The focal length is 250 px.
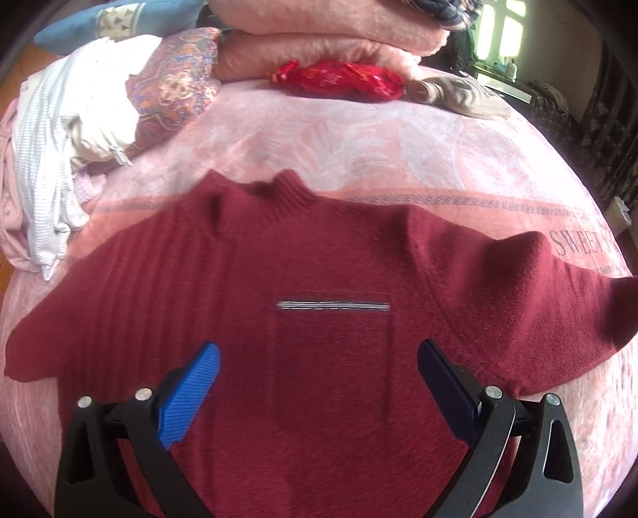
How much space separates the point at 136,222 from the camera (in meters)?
0.256

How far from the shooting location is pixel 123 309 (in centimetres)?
18.5

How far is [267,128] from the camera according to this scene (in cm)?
34.1

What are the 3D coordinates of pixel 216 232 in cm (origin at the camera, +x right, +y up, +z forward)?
(-9.9, 3.8, 22.1)

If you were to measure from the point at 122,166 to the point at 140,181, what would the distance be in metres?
0.137

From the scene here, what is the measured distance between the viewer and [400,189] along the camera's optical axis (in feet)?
0.817

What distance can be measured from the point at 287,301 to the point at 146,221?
20.8cm

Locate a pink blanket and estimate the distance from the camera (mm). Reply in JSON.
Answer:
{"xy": [359, 147], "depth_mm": 295}

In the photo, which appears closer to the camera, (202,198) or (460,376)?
(460,376)

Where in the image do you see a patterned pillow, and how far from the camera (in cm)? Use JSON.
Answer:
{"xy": [175, 87], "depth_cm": 24.4}

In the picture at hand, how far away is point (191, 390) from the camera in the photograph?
78 millimetres

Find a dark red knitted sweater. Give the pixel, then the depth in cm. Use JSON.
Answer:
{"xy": [327, 279], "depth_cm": 19.2}

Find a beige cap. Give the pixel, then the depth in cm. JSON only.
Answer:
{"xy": [462, 95], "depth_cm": 33.5}

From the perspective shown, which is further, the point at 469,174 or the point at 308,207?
the point at 469,174

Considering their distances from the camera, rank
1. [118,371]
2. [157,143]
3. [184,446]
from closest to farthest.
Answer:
1. [184,446]
2. [118,371]
3. [157,143]

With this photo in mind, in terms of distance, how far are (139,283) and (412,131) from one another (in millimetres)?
414

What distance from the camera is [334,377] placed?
0.157 m

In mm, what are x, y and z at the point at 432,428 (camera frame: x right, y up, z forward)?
(80, -110, 131)

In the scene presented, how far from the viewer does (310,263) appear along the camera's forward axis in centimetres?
20.0

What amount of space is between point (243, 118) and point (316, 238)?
330mm

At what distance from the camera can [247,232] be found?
0.715 feet
